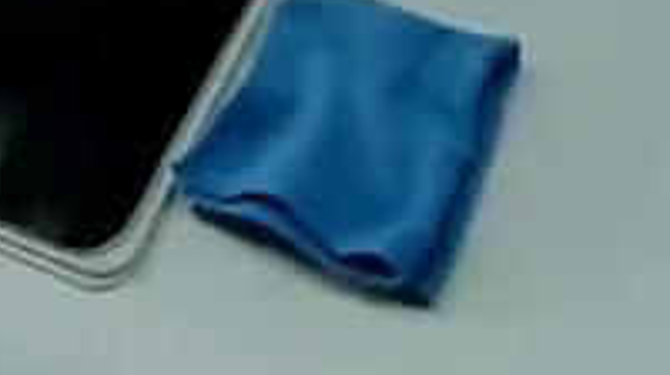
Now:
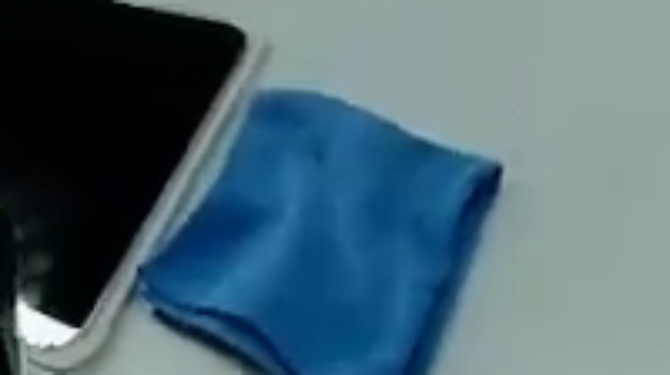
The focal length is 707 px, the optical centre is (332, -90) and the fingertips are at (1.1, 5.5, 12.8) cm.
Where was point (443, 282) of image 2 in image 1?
[469, 157]
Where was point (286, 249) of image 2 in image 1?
[314, 133]
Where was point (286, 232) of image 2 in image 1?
[313, 118]
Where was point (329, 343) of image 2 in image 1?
[358, 216]
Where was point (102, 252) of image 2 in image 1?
[136, 167]
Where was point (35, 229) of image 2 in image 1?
[65, 157]
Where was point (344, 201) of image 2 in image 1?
[367, 85]
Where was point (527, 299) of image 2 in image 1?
[553, 171]
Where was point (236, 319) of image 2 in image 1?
[270, 199]
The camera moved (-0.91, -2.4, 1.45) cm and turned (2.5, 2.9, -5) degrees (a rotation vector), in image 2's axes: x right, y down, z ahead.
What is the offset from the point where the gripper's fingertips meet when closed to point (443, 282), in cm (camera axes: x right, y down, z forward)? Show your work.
Same point in image 1: (469, 157)
Lens distortion: too large to triangulate
Estimated depth ≈ 18.7 cm
Right of the camera ≈ 3.3 cm
Down from the camera ≈ 11.0 cm
Offset = (right, down, depth) − fingertips = (3.3, 11.0, 18.7) − (1.1, 5.5, 12.8) = (2.2, 5.5, 5.9) cm
If I closed now, would that point be between the fingertips? no
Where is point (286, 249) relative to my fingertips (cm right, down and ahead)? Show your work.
Same point in image 1: (314, 133)
Lens distortion: too large to triangulate
Estimated depth ≈ 19.2 cm
Right of the camera ≈ -1.4 cm
Down from the camera ≈ 10.0 cm
Offset = (right, down, depth) − fingertips = (-1.4, 10.0, 19.2) − (1.1, 5.5, 12.8) = (-2.5, 4.5, 6.4) cm
If I closed now, would that point be between the fingertips? no
